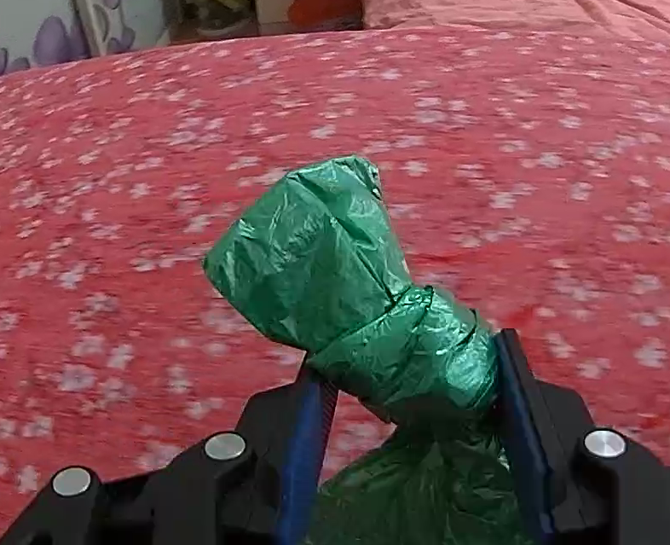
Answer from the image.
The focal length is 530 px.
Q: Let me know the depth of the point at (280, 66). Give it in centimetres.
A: roughly 31.9cm
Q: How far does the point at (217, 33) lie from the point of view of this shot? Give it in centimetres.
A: roughly 203.0cm
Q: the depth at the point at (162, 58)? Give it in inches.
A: roughly 13.6in
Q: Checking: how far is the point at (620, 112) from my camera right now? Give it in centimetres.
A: roughly 26.4cm
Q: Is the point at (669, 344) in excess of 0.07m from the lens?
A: yes
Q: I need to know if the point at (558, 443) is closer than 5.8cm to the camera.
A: no
